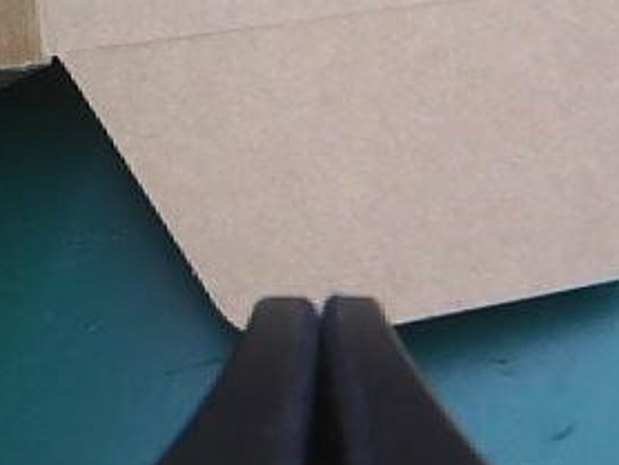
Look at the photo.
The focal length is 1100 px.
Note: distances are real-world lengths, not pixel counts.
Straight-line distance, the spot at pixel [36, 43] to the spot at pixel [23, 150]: 3.3 cm.
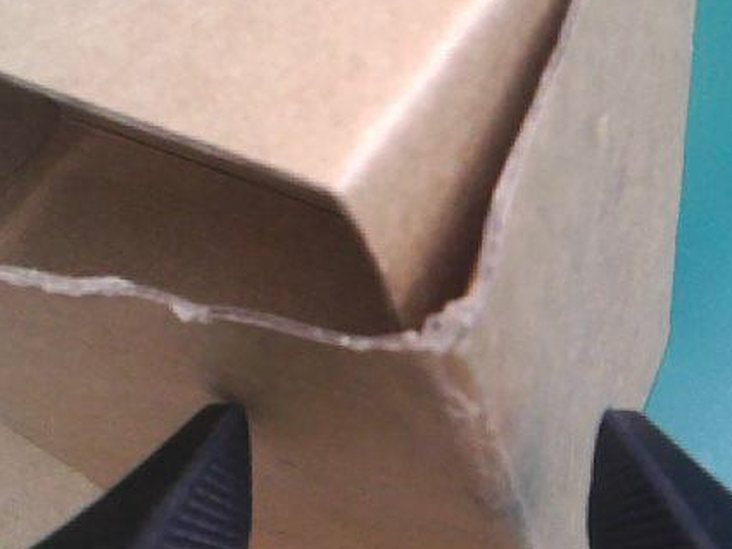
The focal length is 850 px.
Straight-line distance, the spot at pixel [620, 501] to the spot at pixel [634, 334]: 10.8 cm.
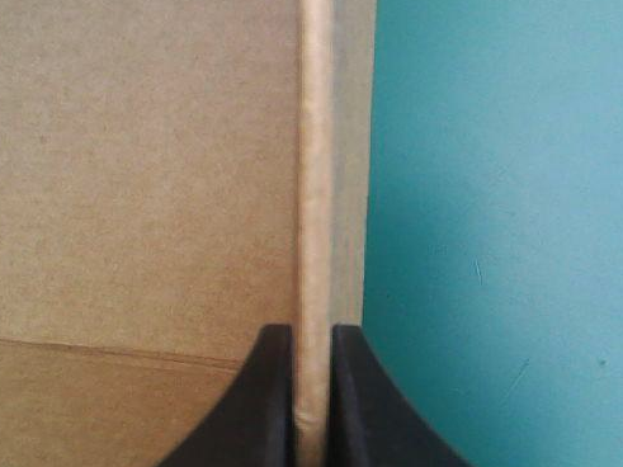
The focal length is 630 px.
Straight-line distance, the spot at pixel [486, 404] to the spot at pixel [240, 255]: 21.4 cm.
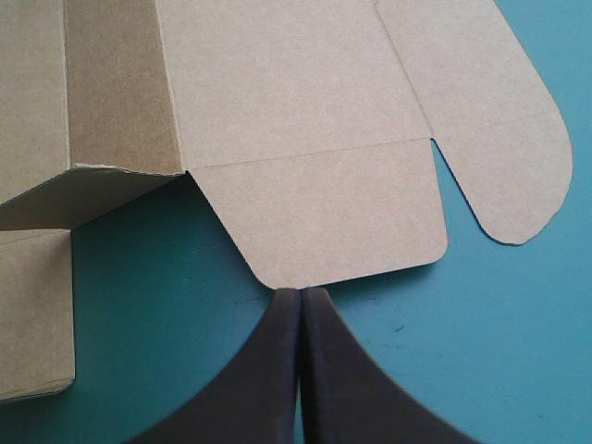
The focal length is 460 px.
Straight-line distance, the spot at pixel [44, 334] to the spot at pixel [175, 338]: 8.2 cm.
